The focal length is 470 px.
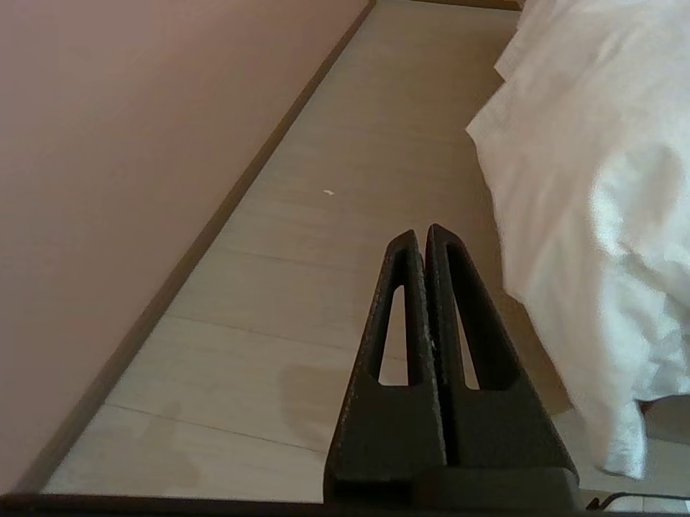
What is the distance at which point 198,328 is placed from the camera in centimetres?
90.1

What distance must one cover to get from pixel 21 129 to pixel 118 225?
219 mm

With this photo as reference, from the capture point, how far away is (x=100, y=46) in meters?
0.69

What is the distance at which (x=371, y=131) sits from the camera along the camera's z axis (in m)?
1.40

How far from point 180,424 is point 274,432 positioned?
155 mm

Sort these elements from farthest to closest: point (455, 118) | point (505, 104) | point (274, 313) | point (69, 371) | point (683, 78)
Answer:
1. point (455, 118)
2. point (274, 313)
3. point (69, 371)
4. point (505, 104)
5. point (683, 78)

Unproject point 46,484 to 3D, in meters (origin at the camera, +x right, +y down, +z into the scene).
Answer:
(-0.434, 0.332, 0.713)

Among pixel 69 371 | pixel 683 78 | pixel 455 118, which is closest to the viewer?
pixel 683 78

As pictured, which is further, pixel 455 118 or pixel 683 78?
pixel 455 118

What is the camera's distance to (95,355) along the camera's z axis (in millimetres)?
777

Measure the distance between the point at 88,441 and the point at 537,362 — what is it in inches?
29.99

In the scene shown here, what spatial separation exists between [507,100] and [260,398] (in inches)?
23.55

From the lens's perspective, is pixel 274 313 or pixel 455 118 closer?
pixel 274 313

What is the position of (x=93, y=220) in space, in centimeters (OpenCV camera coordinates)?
(-37.0, -5.5, 72.6)

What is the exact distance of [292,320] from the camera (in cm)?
90.7

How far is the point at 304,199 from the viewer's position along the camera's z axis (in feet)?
3.84

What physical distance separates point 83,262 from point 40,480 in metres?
0.32

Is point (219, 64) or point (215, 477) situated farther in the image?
point (219, 64)

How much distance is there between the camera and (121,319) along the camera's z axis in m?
0.82

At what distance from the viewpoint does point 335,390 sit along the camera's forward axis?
31.44 inches

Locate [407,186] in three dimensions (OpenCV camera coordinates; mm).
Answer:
(170, -185, 1202)

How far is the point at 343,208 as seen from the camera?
3.759 ft

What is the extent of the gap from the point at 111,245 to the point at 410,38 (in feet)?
5.20
